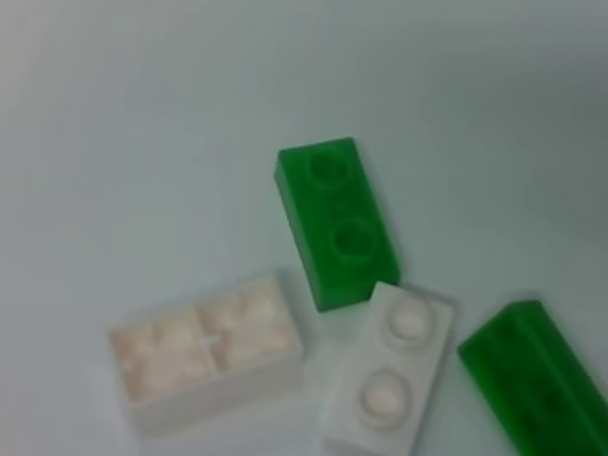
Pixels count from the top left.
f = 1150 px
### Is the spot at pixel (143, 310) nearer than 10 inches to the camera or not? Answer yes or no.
yes

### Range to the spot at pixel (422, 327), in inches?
8.4 inches

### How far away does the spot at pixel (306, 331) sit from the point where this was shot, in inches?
8.5 inches

